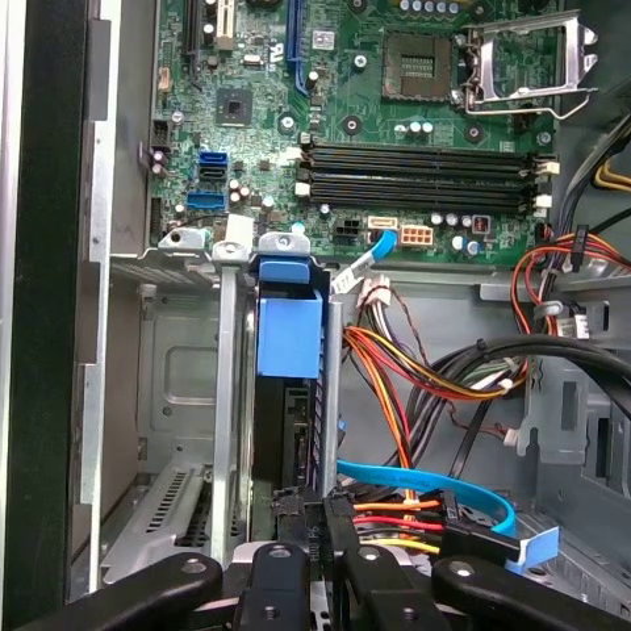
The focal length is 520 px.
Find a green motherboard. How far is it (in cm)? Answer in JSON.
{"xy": [324, 92], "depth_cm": 32.2}
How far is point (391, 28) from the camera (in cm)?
32.2
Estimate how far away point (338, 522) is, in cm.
13.3
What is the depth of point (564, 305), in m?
0.292
